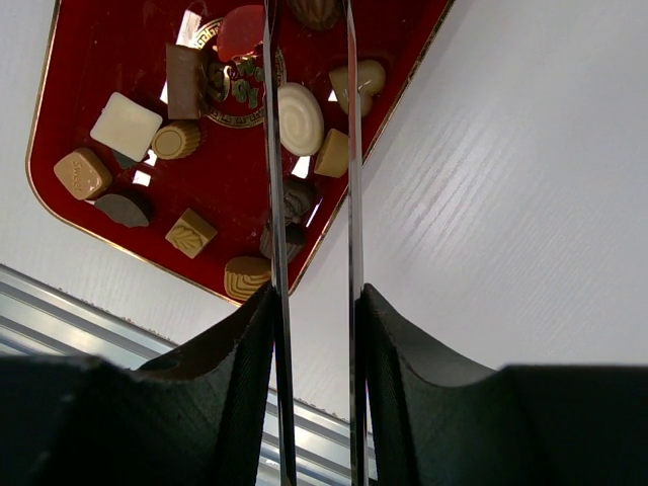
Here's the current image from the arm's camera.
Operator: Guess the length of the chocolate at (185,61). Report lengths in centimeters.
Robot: Somewhere around 3.3 centimetres.
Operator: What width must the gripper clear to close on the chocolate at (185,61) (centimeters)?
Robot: Somewhere near 2.0 centimetres.
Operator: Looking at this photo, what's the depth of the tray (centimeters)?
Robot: It's about 20.7 centimetres away.
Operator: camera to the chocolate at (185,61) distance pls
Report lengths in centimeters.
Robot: 19.1 centimetres or so.
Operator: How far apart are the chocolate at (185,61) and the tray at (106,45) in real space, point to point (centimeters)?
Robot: Straight line: 5.3 centimetres.
